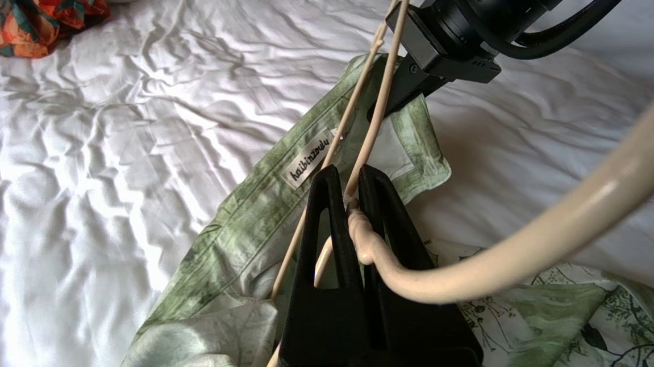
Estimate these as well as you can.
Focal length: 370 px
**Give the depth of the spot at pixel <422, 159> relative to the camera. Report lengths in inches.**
11.8

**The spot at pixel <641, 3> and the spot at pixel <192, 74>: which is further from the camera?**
spot at pixel <641, 3>

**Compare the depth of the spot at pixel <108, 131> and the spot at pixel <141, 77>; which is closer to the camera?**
spot at pixel <108, 131>

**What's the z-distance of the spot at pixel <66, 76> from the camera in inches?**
23.8

